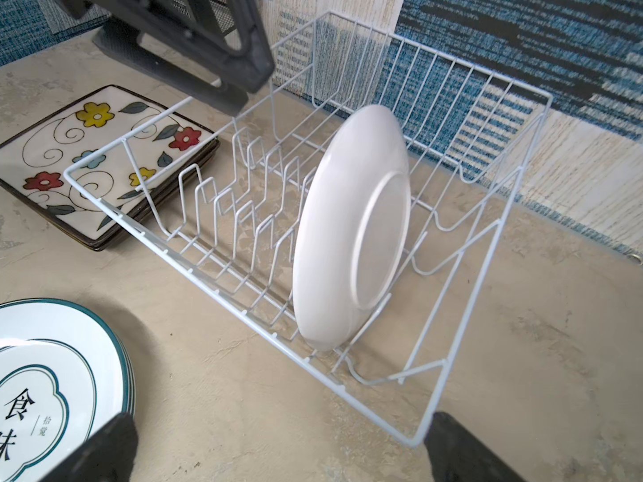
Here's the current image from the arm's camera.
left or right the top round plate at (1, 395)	Left
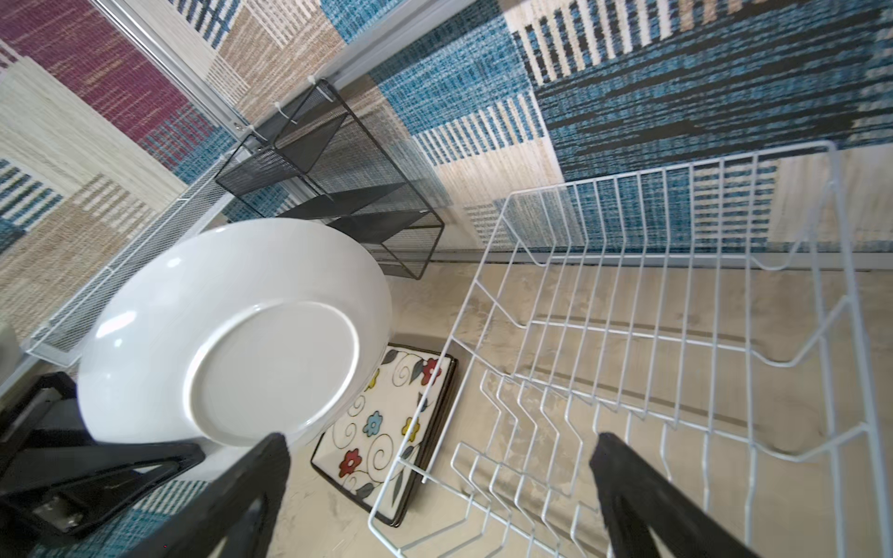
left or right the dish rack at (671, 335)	Right
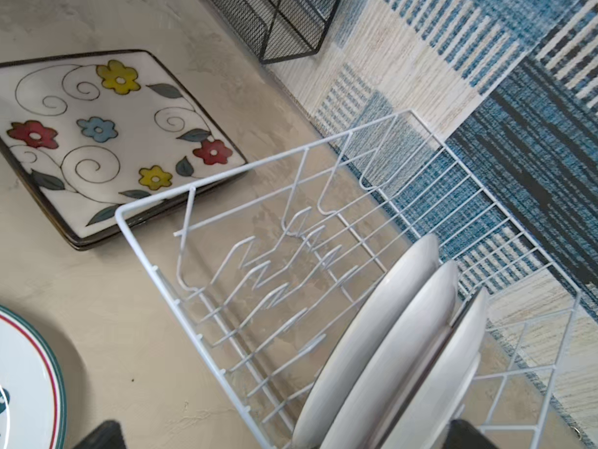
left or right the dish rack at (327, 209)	Right
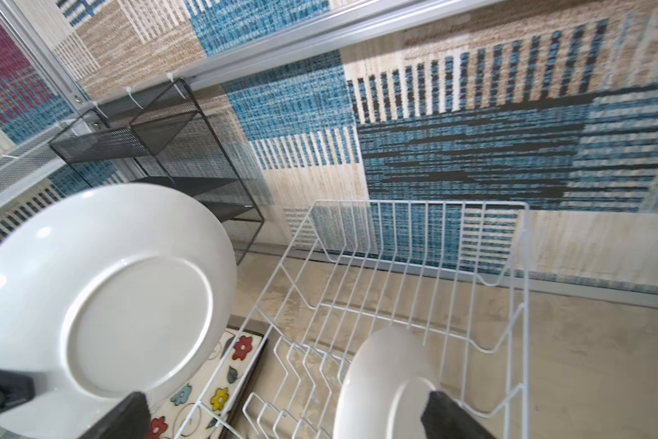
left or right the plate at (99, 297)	Left
